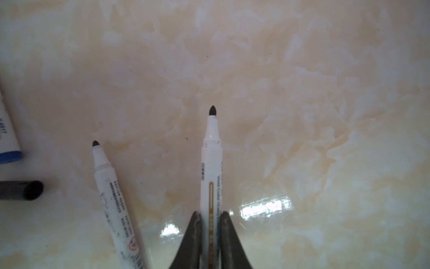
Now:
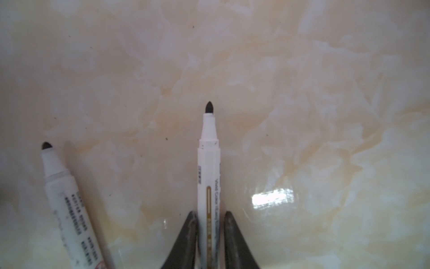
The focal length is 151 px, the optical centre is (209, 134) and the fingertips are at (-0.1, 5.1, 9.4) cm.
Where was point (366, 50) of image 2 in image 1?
[333, 73]
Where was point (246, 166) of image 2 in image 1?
[247, 159]
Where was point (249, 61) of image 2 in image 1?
[248, 81]
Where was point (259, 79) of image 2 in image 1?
[256, 93]
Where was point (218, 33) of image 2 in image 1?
[226, 60]
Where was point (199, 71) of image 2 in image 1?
[212, 88]
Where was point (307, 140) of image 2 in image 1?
[293, 139]
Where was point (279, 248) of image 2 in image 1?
[275, 225]
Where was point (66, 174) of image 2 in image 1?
[109, 165]
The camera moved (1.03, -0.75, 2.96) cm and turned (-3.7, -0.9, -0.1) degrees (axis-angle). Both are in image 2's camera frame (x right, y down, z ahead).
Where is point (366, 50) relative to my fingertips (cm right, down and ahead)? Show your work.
Match in image 1: (333, 73)
Lens distortion: small
Corrected for the turn = (333, 73) rotated by (3.7, 0.9, 0.1) degrees = (341, 61)
Shift in x = 341 - 366 = -25 px
Pixels from centre = 341 - 209 = 132 px
Depth = (focal length * move right - pixels from centre * move ahead) / shift = (151 * 1.03 - 132 * 2.96) / (-25) = (155.53 - 390.72) / (-25) = -235.19 / (-25) = 9.4 cm
Right of the camera ~ 9.8 cm
Down from the camera ~ -4.9 cm
Offset = (right, down, depth) - fingertips = (9.8, -4.9, 9.4) - (-0.1, 5.1, 9.4) = (9.9, -10.0, 0.0) cm
Would the fingertips close on that exact spot? no
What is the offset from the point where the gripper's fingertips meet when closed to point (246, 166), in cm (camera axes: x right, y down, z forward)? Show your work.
Match in image 1: (247, 159)
Lens distortion: small
Corrected for the turn = (247, 159) rotated by (3.7, 0.9, 0.1) degrees = (249, 149)
Shift in y = 149 - 166 = -17 px
Pixels from centre = 149 - 134 = 15 px
Depth = (focal length * move down - pixels from centre * move ahead) / shift = (151 * (-0.75) - 15 * 2.96) / (-17) = (-113.25 - 44.4) / (-17) = -157.65 / (-17) = 9.3 cm
Right of the camera = (x - centre x) * depth / focal length = (246 - 209) * 9.3 / 151 = 2.3 cm
Down from the camera = (y - centre y) * depth / focal length = (166 - 134) * 9.3 / 151 = 2.0 cm
Offset = (right, down, depth) - fingertips = (2.3, 2.0, 9.3) - (-0.1, 5.1, 9.4) = (2.4, -3.1, -0.1) cm
Would the fingertips close on that exact spot? no
